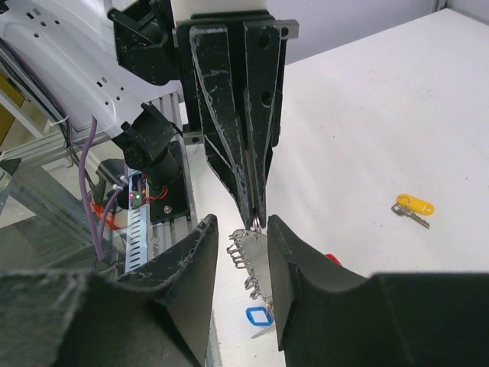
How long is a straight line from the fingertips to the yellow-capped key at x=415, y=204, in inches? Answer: 13.8
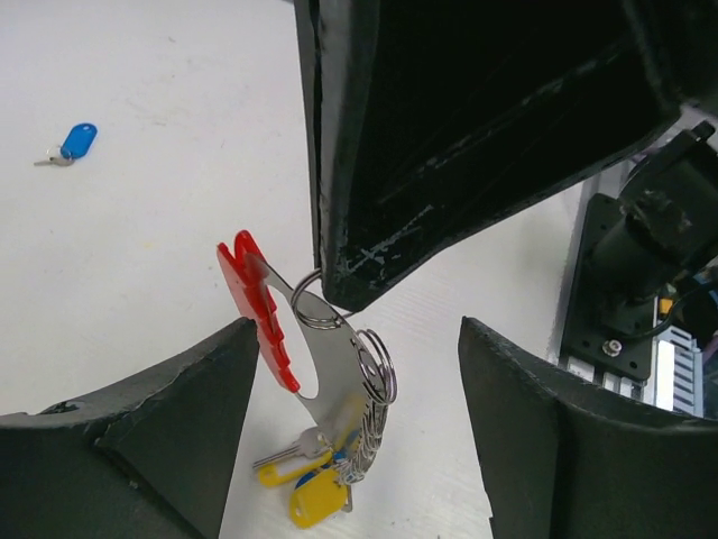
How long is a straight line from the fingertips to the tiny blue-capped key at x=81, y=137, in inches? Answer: 15.4
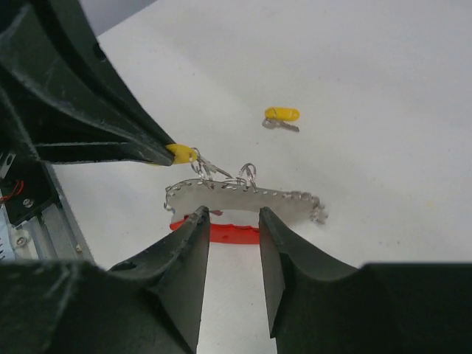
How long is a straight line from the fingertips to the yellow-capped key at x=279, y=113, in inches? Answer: 11.0
